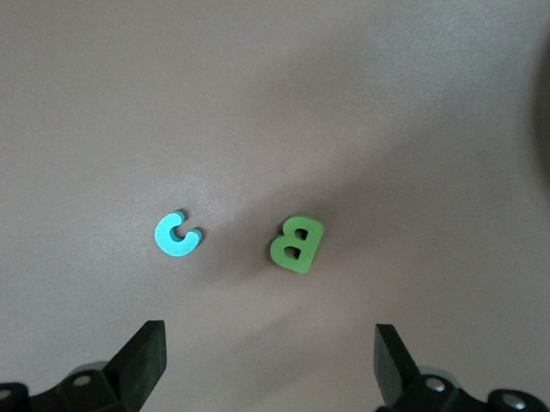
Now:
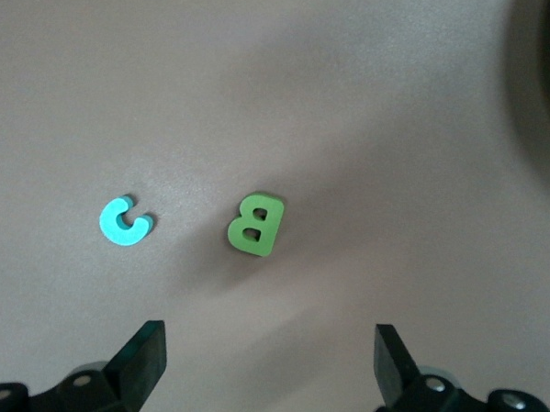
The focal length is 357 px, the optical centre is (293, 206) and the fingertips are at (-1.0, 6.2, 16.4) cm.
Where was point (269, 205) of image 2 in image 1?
[310, 226]
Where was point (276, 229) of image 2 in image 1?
[315, 249]
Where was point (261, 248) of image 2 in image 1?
[299, 265]
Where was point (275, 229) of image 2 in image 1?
[313, 249]
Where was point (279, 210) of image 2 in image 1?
[319, 231]
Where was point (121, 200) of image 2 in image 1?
[176, 215]
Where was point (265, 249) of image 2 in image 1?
[304, 266]
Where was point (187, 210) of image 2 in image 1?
[234, 226]
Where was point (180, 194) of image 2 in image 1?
[228, 211]
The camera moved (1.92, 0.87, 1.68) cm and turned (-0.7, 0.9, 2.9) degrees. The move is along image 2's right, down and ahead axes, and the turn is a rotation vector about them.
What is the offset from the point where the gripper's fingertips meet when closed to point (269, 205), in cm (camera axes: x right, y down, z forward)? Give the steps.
In image 1: (310, 226)
Lens distortion: small
With the camera's turn undone = (310, 226) rotated by (0.7, -0.9, -2.9) degrees = (305, 221)
Parallax in x = 305 - 269 = 36 px
Pixels from centre = 305 - 293 = 12 px
Depth = (focal length · move right - pixels from centre · move ahead) / parallax = (357 · 1.92 - 12 · 1.68) / 36 = (685.44 - 20.16) / 36 = 665.28 / 36 = 18.5 cm
Right of the camera = (x - centre x) · depth / focal length = (269 - 293) · 18.5 / 357 = -1.2 cm
Down from the camera = (y - centre y) · depth / focal length = (205 - 206) · 18.5 / 357 = -0.1 cm
From the fingertips = (right, down, depth) - fingertips = (-1.2, -0.1, 18.5) - (-1.0, 6.2, 16.4) = (-0.2, -6.3, 2.1) cm
If I closed now, would that point be between the fingertips? no
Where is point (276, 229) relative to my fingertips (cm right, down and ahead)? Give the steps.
In image 1: (315, 249)
Lens distortion: small
With the camera's turn undone = (315, 249) rotated by (0.7, -0.9, -2.9) degrees = (311, 244)
Parallax in x = 311 - 276 = 35 px
Pixels from centre = 311 - 293 = 18 px
Depth = (focal length · move right - pixels from centre · move ahead) / parallax = (357 · 1.92 - 18 · 1.68) / 35 = (685.44 - 30.24) / 35 = 655.2 / 35 = 18.7 cm
Right of the camera = (x - centre x) · depth / focal length = (276 - 293) · 18.7 / 357 = -0.9 cm
Down from the camera = (y - centre y) · depth / focal length = (229 - 206) · 18.7 / 357 = 1.2 cm
From the fingertips = (right, down, depth) - fingertips = (-0.9, 1.2, 18.7) - (-1.0, 6.2, 16.4) = (0.1, -5.0, 2.3) cm
If I closed now, would that point be between the fingertips? no
